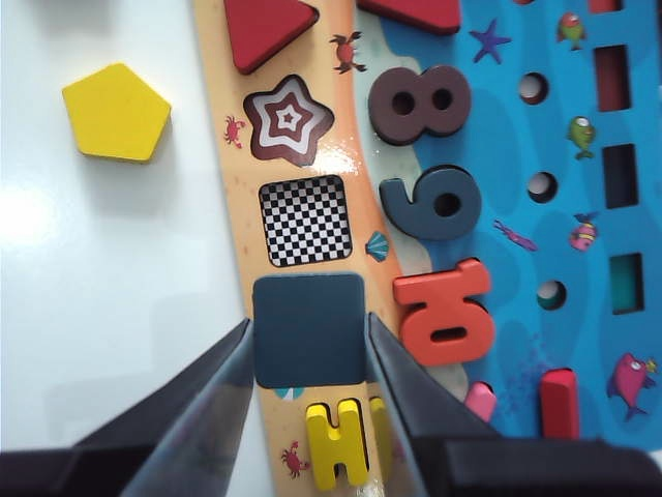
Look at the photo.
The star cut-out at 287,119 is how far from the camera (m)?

0.187m.

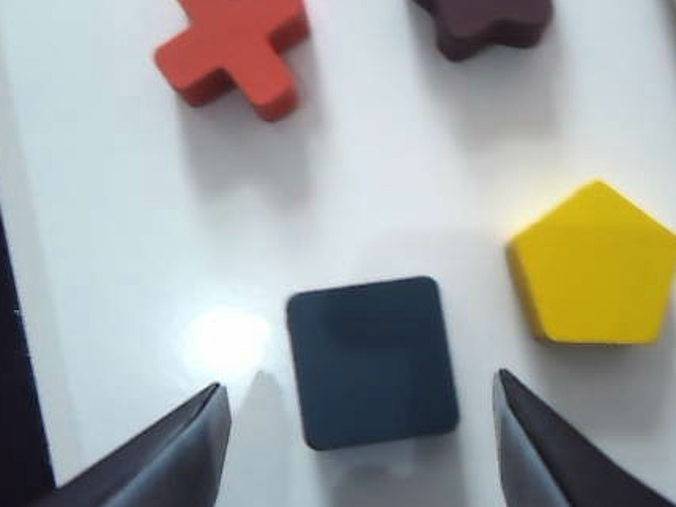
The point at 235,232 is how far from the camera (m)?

0.164m.

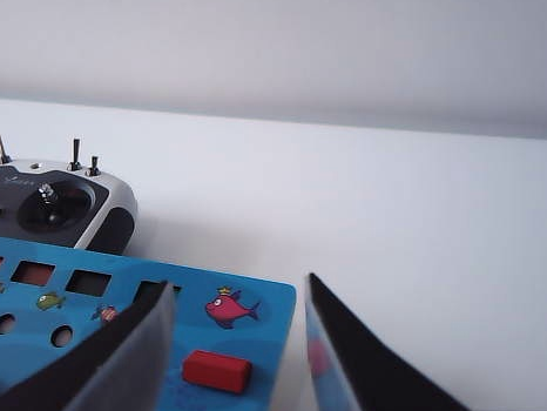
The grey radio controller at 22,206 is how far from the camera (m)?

0.375m.

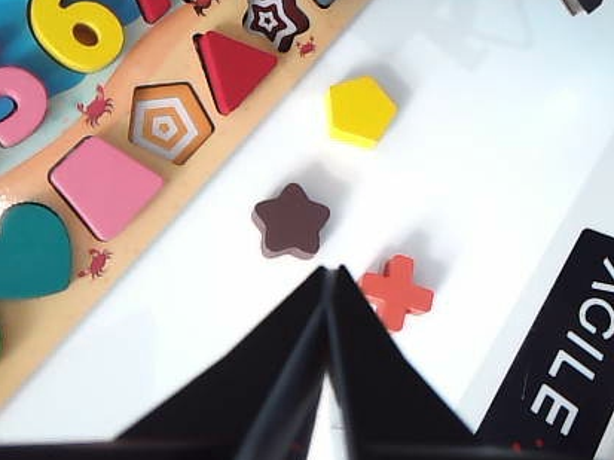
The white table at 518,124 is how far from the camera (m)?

0.351m.

